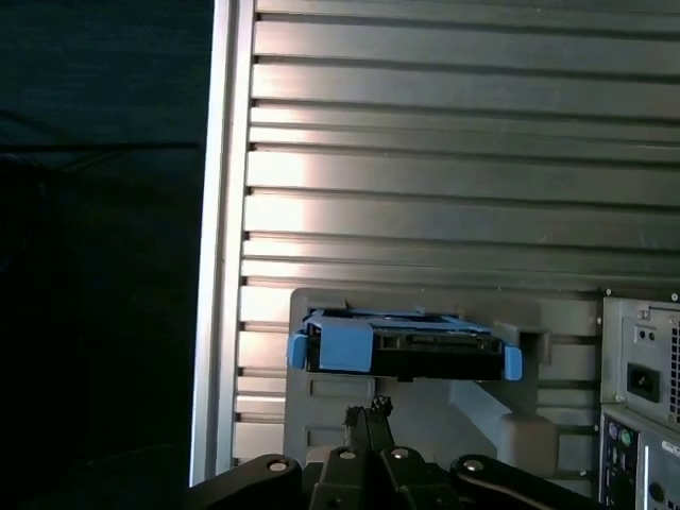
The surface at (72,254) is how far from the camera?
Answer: Close to 117.2 centimeters.
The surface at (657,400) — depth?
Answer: Estimated at 31.3 centimeters.
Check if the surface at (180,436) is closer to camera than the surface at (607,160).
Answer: no
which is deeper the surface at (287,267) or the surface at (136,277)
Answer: the surface at (136,277)
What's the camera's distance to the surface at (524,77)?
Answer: About 37.4 centimeters from the camera.
